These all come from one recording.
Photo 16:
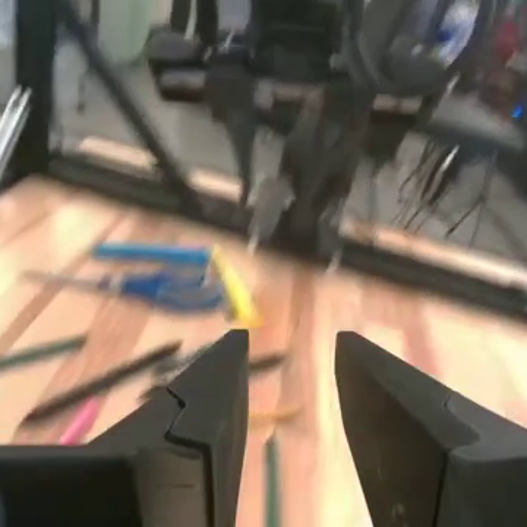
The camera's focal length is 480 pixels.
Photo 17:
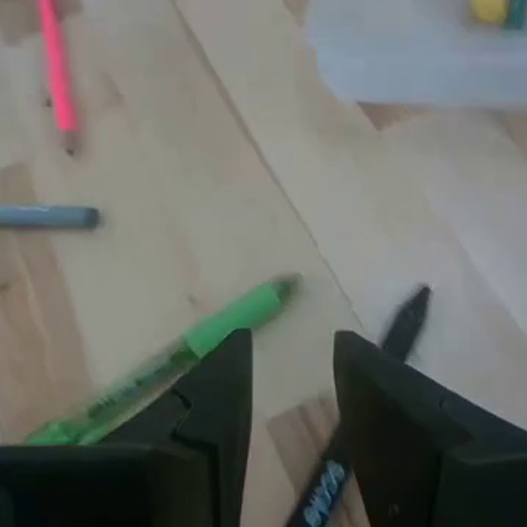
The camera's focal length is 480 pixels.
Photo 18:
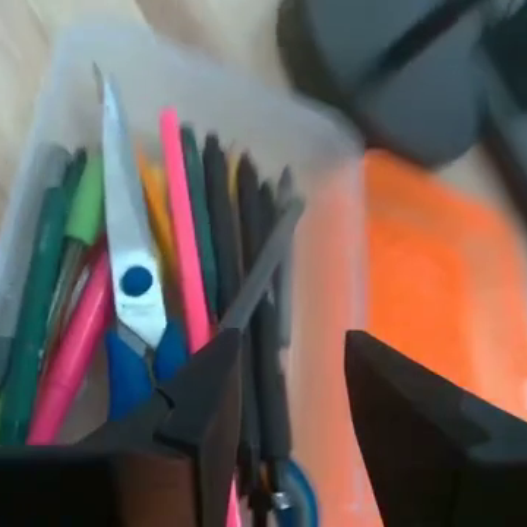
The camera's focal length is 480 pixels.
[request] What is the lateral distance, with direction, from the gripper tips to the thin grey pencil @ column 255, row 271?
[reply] Probably 0.8 cm left.
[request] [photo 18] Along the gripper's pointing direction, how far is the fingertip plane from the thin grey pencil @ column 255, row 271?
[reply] That'd be 6.6 cm.
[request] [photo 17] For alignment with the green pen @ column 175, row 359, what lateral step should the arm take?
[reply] 3.6 cm left, approximately.
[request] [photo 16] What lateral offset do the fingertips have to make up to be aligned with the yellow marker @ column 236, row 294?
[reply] 2.5 cm left, roughly.
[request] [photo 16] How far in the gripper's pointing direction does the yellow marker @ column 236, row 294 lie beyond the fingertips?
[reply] 37.3 cm or so.
